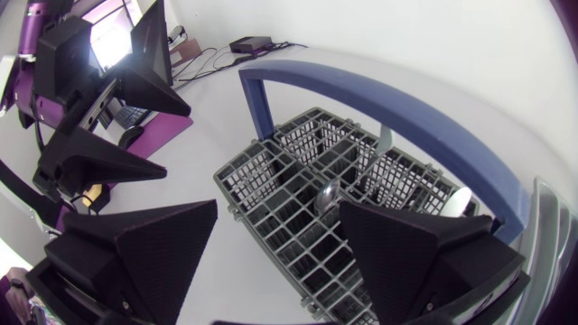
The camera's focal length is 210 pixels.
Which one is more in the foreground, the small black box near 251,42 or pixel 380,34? Pixel 380,34.
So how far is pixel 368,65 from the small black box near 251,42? Around 0.55 m.
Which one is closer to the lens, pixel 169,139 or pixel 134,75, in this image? Pixel 134,75.
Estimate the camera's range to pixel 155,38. Around 0.62 m.
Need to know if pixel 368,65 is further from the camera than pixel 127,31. No.
